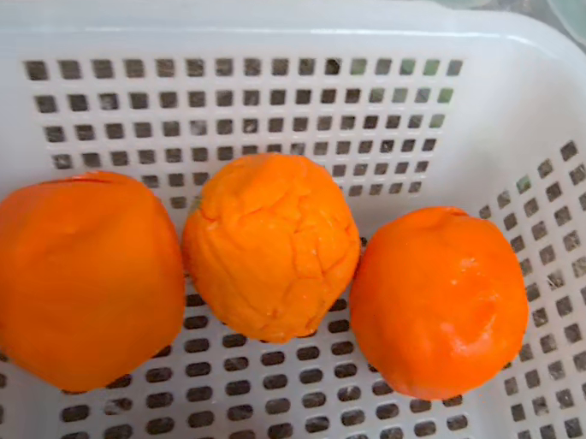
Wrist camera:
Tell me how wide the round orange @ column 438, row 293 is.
Approximately 6.8 centimetres.
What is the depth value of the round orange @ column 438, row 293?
It's about 21.1 centimetres away.
